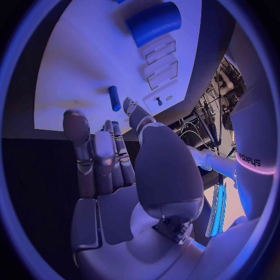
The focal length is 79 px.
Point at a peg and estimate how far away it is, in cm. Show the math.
Position in the image: (114, 98)
Edges: (111, 86), (117, 111)
Span in the image = √((117 - 111)² + (111 - 86)²) = 26 px
Physical span ≈ 4.3 cm
Depth = focal length · physical span / span in the image = 79 · 4.3 / 26 = 13.1 cm
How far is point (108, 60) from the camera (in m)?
0.09
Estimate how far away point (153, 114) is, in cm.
33.4
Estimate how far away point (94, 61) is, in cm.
8.3
